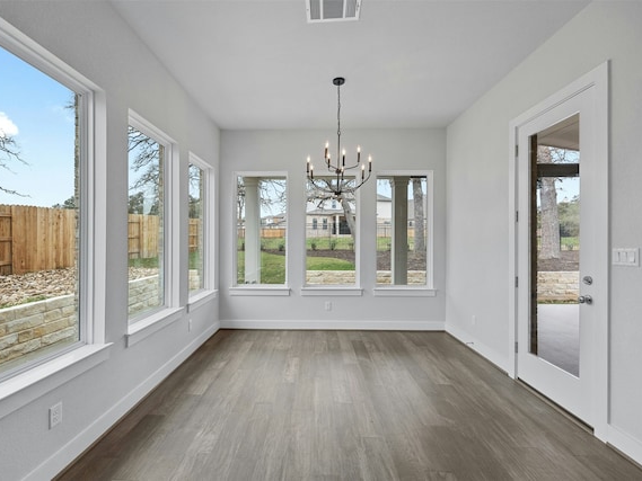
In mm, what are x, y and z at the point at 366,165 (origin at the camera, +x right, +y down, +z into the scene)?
(626, -1058, 4987)

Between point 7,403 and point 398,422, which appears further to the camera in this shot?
point 398,422

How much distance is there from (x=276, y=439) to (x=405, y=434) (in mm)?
834

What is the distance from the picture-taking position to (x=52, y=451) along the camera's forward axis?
182cm

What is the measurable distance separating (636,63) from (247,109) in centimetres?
349

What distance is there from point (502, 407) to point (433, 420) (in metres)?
0.63

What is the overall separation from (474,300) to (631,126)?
245 centimetres

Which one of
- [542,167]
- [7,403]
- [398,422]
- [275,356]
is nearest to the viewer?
[7,403]

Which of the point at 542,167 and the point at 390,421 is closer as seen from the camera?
the point at 390,421

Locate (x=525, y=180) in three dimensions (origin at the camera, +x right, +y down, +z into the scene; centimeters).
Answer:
(181, -53, 321)

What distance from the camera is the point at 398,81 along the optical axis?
3.53 metres

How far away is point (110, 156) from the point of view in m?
2.34

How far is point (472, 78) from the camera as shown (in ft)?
11.5

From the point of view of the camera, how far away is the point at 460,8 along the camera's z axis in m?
2.44

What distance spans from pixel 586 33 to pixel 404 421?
2.94 meters

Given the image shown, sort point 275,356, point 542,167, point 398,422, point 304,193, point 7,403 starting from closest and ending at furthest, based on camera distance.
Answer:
point 7,403 → point 398,422 → point 542,167 → point 275,356 → point 304,193

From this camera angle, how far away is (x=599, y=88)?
2.34m

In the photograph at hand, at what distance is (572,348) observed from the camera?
2654 mm

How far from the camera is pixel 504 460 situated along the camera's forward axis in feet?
6.83

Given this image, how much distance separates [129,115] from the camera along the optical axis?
264cm

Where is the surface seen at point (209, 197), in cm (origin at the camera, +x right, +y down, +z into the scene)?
(-152, -58, 478)

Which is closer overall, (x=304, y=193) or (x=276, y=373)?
(x=276, y=373)

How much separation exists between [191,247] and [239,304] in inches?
48.8
